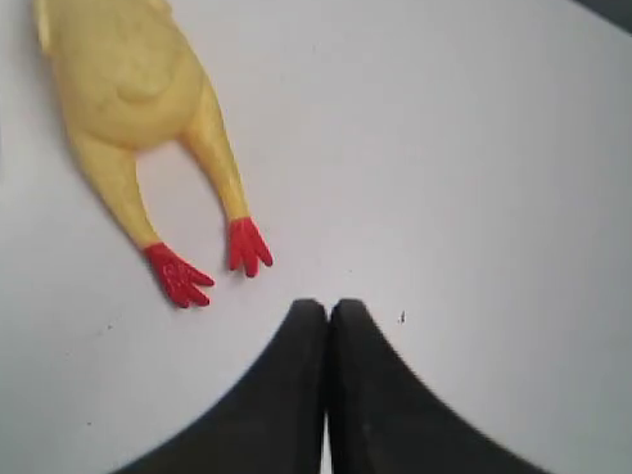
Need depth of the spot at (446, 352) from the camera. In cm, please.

39.5 cm

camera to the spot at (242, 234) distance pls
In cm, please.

37.4 cm

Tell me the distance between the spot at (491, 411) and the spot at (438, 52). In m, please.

0.248 m

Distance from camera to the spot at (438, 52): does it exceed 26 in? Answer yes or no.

no

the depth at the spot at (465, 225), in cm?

42.0 cm

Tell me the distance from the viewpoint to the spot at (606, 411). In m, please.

0.405 m

